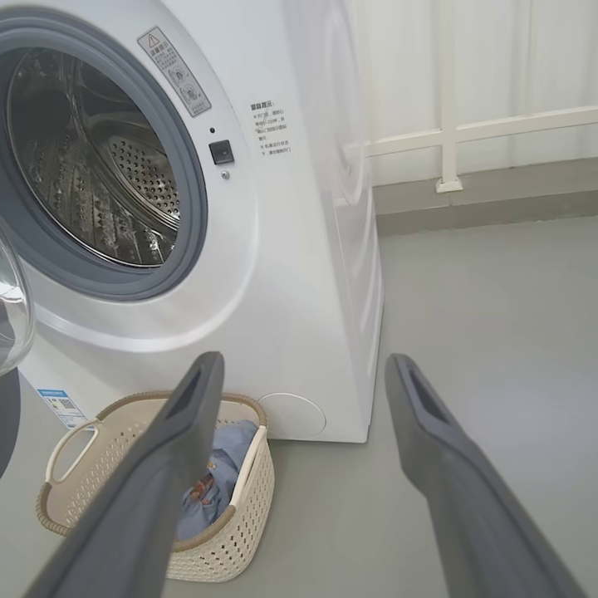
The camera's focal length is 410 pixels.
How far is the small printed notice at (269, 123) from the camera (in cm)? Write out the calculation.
True size ≈ 4.4 cm
Opposite edges: (266, 100), (275, 154)
Size in the image = √((275 - 266)² + (154 - 100)²) = 55 px
Distance from the camera = focal length · true size / size in the image = 410 · 4.4 / 55 = 32.8 cm
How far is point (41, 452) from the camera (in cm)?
73.5
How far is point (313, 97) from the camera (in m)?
0.359
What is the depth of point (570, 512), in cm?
45.2
